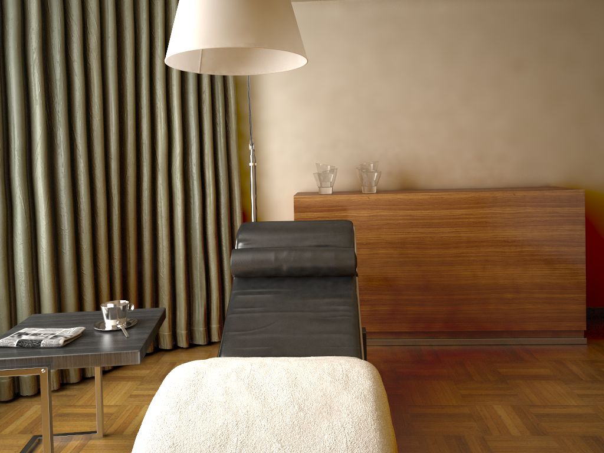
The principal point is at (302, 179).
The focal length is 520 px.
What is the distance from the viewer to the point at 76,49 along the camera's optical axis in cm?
264

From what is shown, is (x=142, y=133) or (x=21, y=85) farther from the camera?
(x=142, y=133)

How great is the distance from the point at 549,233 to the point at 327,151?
4.71ft

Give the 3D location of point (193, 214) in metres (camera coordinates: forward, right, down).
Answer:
(3.12, -0.65, 0.21)

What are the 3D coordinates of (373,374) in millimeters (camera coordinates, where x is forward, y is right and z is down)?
(1420, 194, 532)

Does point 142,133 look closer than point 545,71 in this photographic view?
Yes

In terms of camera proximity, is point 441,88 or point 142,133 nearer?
point 142,133

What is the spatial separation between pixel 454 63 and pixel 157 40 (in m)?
1.89

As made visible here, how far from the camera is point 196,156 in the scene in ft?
10.2

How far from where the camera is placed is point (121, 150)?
289cm

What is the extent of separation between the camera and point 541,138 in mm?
3414

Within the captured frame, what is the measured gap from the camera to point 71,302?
2600mm

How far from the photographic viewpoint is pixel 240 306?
226 centimetres

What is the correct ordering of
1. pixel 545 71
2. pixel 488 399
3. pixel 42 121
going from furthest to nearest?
pixel 545 71, pixel 42 121, pixel 488 399

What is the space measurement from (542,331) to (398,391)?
1123 mm

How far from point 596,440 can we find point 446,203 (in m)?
1.38

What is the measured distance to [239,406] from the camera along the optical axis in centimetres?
130

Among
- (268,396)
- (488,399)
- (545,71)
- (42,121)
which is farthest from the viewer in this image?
(545,71)

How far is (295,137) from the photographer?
3502 mm

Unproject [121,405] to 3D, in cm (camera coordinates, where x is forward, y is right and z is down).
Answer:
(239, -83, 103)

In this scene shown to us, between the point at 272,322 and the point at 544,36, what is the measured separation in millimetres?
2593

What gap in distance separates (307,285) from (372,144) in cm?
140

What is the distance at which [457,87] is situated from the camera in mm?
3433
